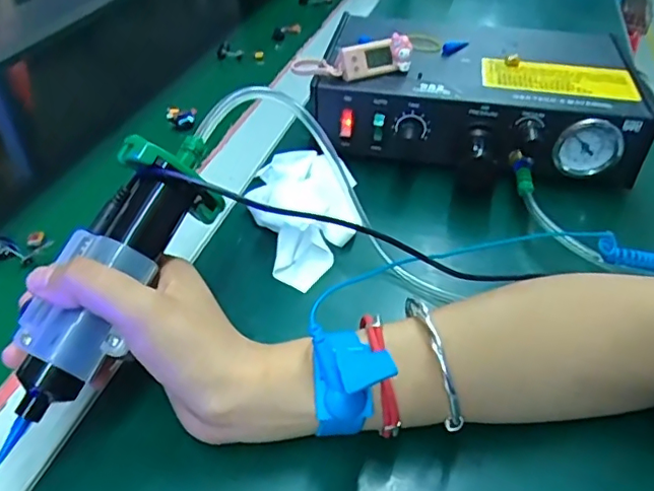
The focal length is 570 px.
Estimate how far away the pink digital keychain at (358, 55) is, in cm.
41.7
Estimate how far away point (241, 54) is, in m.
0.616
